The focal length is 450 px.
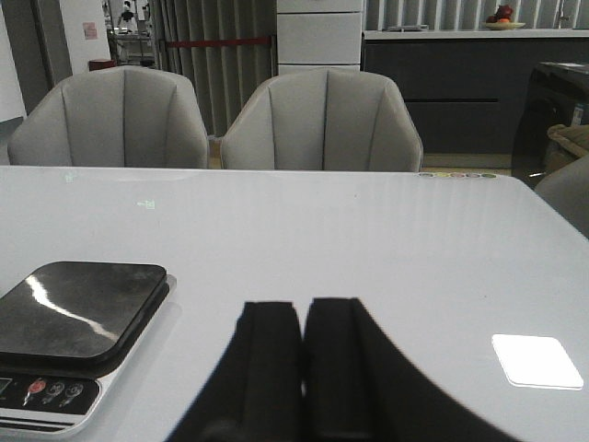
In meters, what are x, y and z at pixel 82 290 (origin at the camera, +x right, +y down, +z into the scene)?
(-0.195, 0.075, 0.425)

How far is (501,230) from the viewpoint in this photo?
24.21 inches

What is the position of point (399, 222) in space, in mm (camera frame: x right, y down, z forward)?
(154, 17, 647)

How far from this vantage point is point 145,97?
1.16m

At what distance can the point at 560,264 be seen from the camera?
0.53 meters

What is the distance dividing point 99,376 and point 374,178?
1.960 feet

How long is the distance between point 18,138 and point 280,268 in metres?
0.87

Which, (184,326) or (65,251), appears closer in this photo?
(184,326)

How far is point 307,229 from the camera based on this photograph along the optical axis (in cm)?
63.1

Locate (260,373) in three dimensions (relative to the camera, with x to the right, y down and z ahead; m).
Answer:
(-0.006, 0.033, 0.092)

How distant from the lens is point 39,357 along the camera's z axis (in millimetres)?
346

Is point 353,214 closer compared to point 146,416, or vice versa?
point 146,416

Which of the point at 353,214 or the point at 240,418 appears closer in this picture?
the point at 240,418

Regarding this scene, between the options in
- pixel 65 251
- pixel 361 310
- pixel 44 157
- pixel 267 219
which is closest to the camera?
pixel 361 310

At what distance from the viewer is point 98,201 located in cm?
74.8

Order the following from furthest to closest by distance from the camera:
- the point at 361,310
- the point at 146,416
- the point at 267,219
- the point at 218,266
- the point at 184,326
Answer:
1. the point at 267,219
2. the point at 218,266
3. the point at 184,326
4. the point at 146,416
5. the point at 361,310

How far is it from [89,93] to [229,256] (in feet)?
2.70

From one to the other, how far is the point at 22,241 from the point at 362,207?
48.0 centimetres

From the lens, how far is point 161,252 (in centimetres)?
57.5

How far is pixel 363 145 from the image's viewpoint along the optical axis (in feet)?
3.61

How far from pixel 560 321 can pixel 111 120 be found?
1.10 m

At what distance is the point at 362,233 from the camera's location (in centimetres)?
61.5

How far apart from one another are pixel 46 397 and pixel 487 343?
0.36m
